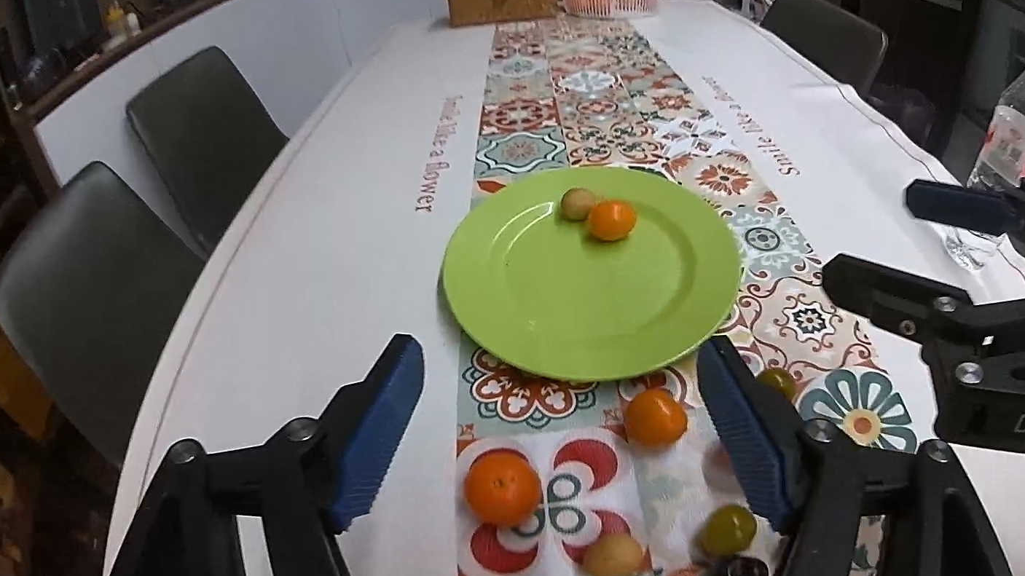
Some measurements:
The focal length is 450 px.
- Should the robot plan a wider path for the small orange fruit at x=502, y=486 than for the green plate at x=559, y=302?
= no
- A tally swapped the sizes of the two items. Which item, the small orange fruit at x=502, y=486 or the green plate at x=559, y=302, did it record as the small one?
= the green plate
